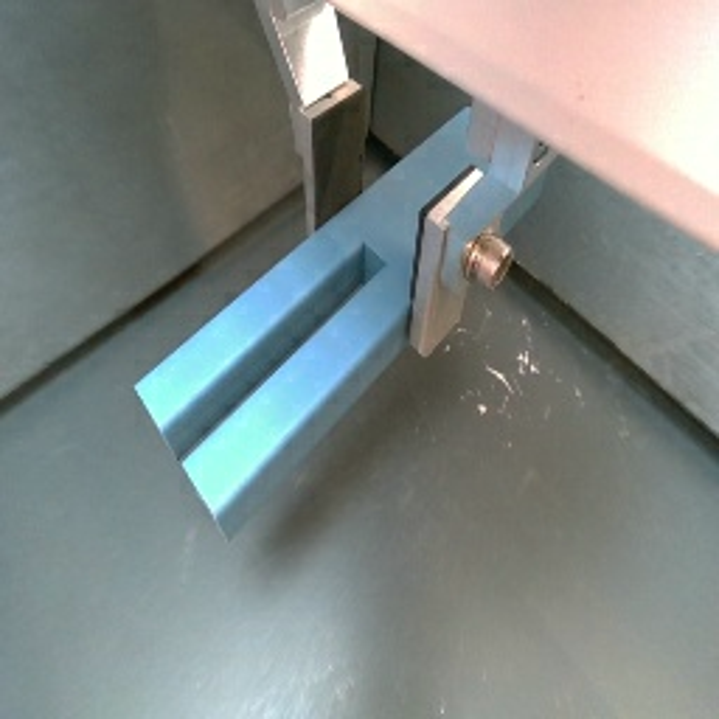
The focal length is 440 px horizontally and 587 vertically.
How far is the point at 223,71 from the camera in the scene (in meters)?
0.216

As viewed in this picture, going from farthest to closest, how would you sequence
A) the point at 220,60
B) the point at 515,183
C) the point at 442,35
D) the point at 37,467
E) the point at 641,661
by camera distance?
the point at 220,60
the point at 37,467
the point at 641,661
the point at 515,183
the point at 442,35

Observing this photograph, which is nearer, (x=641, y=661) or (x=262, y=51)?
(x=641, y=661)

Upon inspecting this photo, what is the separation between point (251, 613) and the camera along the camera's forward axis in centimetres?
15.6

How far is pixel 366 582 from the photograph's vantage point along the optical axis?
6.32 inches

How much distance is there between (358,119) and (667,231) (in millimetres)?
139

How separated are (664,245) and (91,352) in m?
0.256

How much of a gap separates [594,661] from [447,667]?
5.0 centimetres

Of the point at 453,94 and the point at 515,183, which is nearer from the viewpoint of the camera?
the point at 515,183

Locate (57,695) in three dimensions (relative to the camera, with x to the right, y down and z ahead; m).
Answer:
(-0.098, 0.083, 0.145)

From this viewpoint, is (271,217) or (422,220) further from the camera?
(271,217)

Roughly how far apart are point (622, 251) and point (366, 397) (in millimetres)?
122

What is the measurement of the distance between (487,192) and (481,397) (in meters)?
0.101

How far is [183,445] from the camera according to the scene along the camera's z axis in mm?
125

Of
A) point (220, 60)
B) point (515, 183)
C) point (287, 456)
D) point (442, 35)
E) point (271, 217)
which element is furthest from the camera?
point (271, 217)

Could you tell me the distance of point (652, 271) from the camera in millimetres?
185

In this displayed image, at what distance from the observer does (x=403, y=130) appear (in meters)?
0.249

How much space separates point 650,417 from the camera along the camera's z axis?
190 millimetres

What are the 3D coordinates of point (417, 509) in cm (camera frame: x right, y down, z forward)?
(2.6, 4.3, 17.2)

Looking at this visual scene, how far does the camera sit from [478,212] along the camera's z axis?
4.17 inches

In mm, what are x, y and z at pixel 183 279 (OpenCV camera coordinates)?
(-85, -32, 224)

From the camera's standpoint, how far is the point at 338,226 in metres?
0.145

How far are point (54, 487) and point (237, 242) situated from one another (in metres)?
0.119
